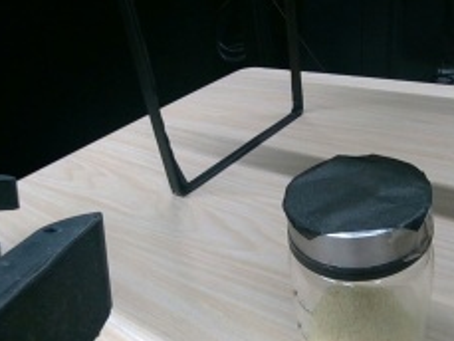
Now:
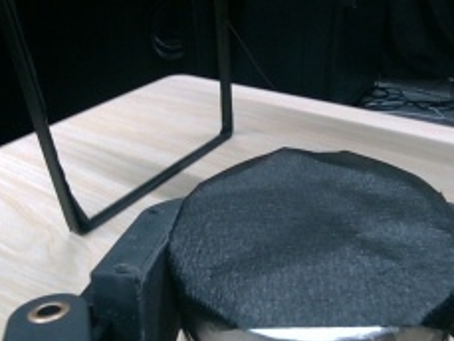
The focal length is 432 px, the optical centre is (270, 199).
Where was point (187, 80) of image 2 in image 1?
[257, 71]
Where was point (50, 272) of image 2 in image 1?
[161, 224]
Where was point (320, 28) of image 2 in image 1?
[378, 18]
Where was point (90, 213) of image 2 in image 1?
[188, 179]
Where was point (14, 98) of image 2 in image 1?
[100, 106]
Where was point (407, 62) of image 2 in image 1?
out of view
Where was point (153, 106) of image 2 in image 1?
[229, 94]
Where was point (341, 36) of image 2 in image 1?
[401, 24]
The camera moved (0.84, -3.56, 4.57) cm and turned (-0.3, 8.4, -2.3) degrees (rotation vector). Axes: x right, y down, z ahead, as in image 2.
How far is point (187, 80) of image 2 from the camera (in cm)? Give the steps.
Match in image 1: (257, 71)
Lens distortion: small
Without the rotation = (257, 71) rotated by (0.3, -8.4, 2.3) degrees = (198, 65)
Shift in y = 65 - 80 = -15 px
Pixels from centre = 65 - 199 = -134 px
Depth = (focal length * move down - pixels from centre * move ahead) / shift = (432 * (-3.56) - (-134) * 4.57) / (-15) = (-1537.92 - (-612.38)) / (-15) = -925.54 / (-15) = 61.7 cm
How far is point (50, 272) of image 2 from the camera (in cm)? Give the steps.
Match in image 1: (161, 224)
Lens distortion: small
Without the rotation = (161, 224) rotated by (0.3, -8.4, 2.3) degrees = (90, 217)
Shift in y = 217 - 272 = -55 px
Pixels from centre = 217 - 199 = 18 px
Depth = (focal length * move down - pixels from centre * move ahead) / shift = (432 * (-3.56) - 18 * 4.57) / (-55) = (-1537.92 - 82.26) / (-55) = -1620.18 / (-55) = 29.5 cm
